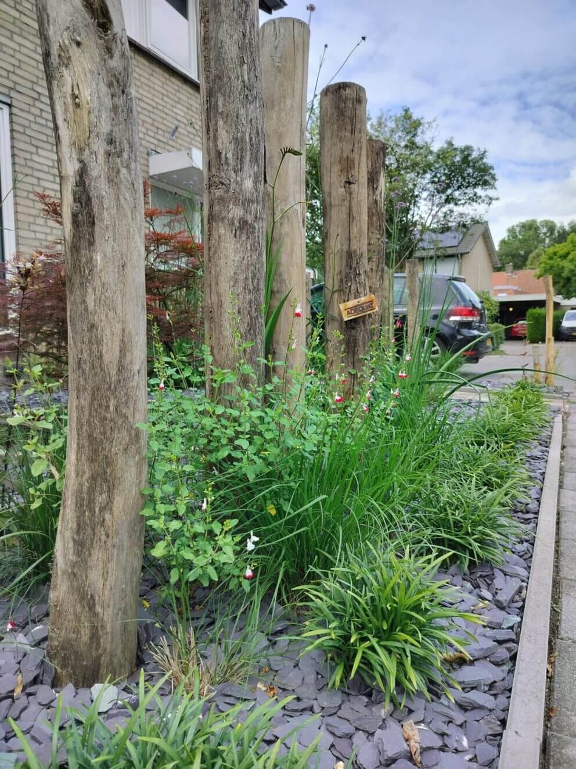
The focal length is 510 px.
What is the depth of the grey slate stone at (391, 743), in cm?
131.8
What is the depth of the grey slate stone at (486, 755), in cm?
133.2
